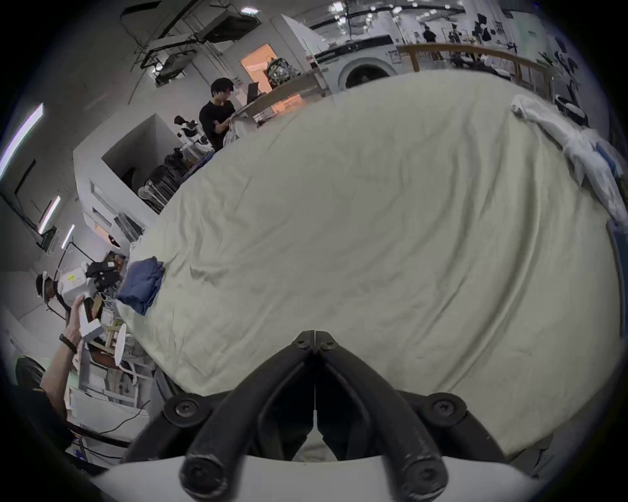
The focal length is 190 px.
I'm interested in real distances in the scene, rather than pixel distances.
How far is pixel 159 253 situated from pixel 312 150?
0.587 m

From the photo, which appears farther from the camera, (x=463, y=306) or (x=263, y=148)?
(x=263, y=148)

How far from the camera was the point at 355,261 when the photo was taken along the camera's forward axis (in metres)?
0.183

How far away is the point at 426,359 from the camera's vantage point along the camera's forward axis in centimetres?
11.0

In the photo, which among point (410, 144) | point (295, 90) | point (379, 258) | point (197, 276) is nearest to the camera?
point (379, 258)

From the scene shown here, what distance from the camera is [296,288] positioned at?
19.9cm

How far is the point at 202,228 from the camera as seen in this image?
397mm

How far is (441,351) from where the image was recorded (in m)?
0.107

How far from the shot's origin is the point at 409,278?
14.9cm

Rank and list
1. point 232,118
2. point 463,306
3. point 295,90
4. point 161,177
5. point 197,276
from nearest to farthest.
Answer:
point 463,306 → point 197,276 → point 295,90 → point 232,118 → point 161,177

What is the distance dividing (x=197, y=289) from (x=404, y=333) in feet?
1.048

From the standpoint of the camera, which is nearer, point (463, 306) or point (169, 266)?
point (463, 306)

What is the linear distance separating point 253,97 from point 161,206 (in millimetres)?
3816

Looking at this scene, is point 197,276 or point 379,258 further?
point 197,276

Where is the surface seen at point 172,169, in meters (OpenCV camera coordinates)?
(-3.690, -2.149, 3.638)

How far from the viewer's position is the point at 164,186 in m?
3.488

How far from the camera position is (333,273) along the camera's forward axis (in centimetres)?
18.8

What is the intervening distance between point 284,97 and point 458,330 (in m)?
1.833

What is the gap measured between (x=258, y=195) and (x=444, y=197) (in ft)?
1.032

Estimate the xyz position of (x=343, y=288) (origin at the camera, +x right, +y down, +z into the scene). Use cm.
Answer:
(2.8, 3.6, 17.4)

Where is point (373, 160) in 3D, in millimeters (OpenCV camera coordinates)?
(89, -136, 250)

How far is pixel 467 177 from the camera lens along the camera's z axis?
6.32 inches

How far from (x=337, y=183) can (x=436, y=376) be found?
257 millimetres
